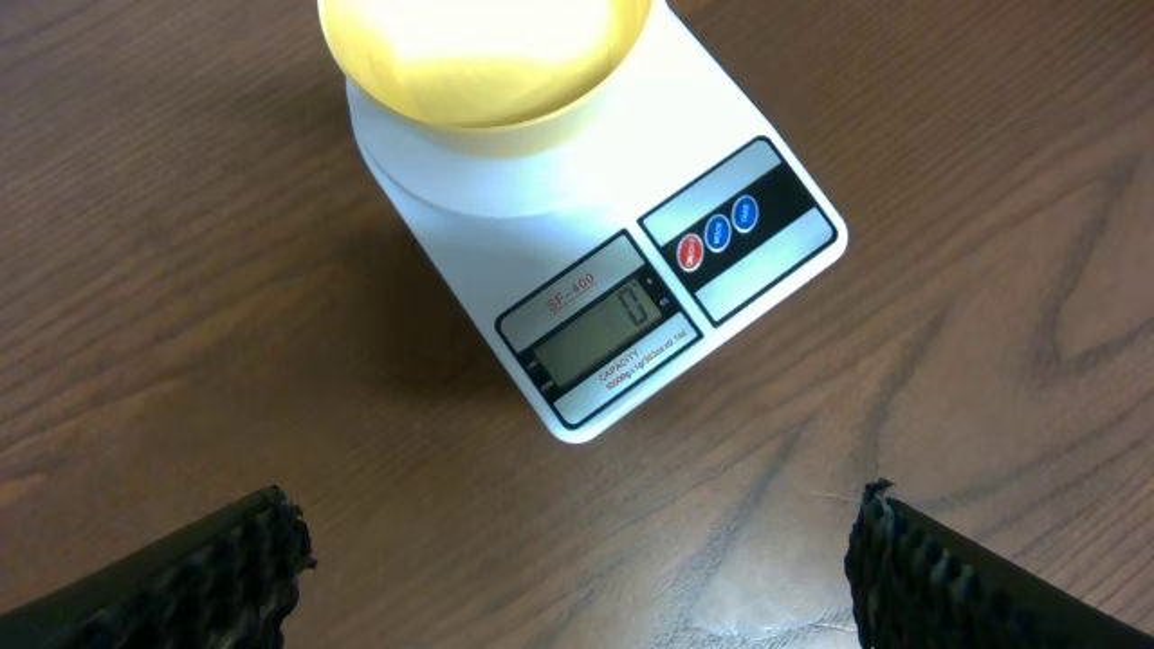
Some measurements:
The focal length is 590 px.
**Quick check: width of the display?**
roughly 20mm

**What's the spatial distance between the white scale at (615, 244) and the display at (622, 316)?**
Roughly 30mm in a straight line.

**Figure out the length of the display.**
Somewhere around 51mm.

